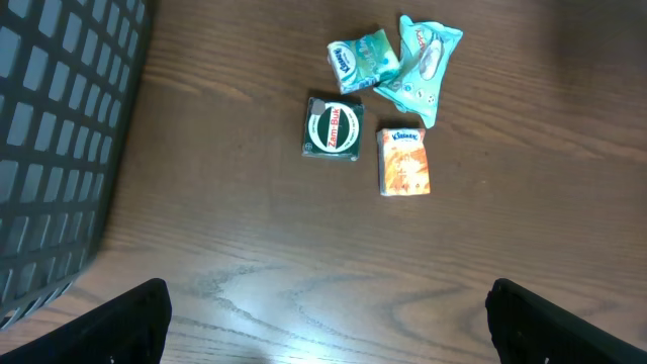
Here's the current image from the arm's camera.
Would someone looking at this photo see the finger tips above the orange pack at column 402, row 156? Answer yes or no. No
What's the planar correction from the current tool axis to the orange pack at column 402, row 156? 3.3 in to the right, 2.3 in down
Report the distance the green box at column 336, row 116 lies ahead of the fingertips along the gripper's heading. 11.3 in
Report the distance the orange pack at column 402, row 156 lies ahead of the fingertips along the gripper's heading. 10.3 in
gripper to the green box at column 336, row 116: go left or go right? Right
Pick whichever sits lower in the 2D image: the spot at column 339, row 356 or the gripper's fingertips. The spot at column 339, row 356
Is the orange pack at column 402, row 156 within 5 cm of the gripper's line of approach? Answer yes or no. No
